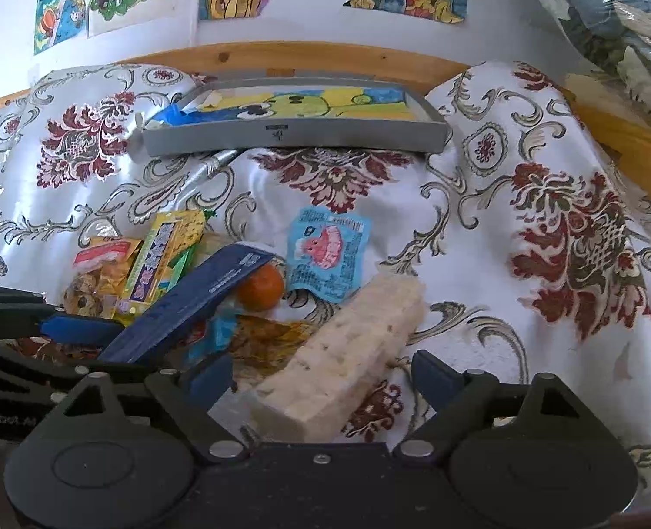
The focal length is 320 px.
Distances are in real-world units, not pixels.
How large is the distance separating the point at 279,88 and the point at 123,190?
325 millimetres

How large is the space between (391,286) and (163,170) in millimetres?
311

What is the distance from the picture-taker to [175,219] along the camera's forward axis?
0.794 ft

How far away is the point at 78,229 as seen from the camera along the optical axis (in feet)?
0.89

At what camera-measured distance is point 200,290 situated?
0.18 m

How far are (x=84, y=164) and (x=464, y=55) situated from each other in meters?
0.68

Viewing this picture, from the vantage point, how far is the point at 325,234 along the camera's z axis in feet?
0.87

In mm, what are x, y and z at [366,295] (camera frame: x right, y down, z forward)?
(24, 18, 186)

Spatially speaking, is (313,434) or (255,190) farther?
(255,190)

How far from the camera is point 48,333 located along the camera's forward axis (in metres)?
0.13

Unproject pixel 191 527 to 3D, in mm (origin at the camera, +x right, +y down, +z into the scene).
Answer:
(-20, 39, 33)

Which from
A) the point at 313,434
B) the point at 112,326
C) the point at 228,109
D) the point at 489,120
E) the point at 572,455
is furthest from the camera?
the point at 228,109

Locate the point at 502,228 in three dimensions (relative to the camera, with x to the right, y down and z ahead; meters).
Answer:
(0.145, -0.030, 0.238)

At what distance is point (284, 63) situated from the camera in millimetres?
493

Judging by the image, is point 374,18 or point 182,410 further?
point 374,18

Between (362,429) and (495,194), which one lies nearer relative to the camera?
(362,429)

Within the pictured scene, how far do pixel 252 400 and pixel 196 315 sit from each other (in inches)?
2.64

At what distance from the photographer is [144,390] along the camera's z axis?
7.4cm

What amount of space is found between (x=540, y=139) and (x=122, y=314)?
39.9 centimetres

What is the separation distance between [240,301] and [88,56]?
801 millimetres

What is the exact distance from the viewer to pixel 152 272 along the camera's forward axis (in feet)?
0.71

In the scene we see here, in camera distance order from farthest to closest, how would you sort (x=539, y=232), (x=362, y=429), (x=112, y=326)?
(x=539, y=232)
(x=112, y=326)
(x=362, y=429)

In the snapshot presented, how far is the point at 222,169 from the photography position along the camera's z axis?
0.31 m
